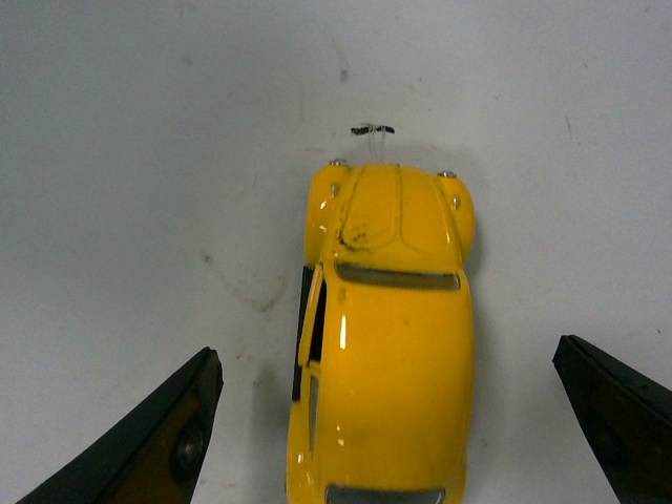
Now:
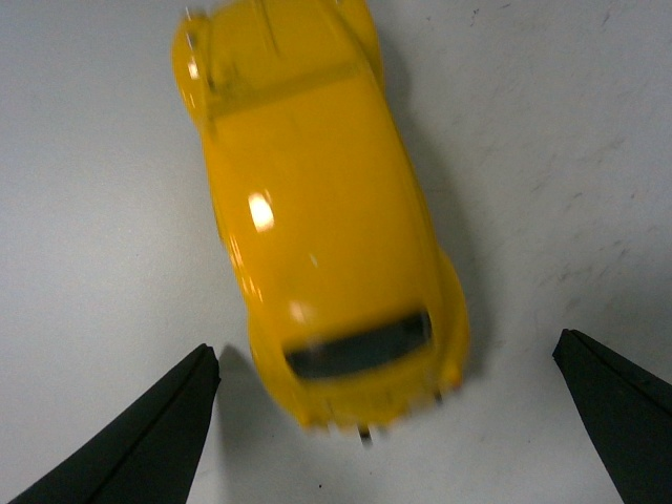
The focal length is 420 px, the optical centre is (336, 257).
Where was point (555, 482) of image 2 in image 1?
out of view
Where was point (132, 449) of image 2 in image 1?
on the gripper
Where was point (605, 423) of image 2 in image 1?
on the gripper
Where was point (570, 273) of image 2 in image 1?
out of view
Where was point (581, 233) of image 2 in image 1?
out of view
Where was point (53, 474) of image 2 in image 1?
on the gripper
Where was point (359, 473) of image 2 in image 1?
out of view
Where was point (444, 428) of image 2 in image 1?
out of view
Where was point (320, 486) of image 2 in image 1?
out of view
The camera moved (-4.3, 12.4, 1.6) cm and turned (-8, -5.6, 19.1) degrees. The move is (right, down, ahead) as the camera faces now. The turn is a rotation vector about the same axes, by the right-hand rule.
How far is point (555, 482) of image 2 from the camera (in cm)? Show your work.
Match in image 1: out of view, so can't triangulate
Estimated depth ≈ 10.3 cm
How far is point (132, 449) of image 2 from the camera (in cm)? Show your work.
Match in image 1: it moves with the camera, so can't triangulate
Estimated depth ≈ 7.0 cm
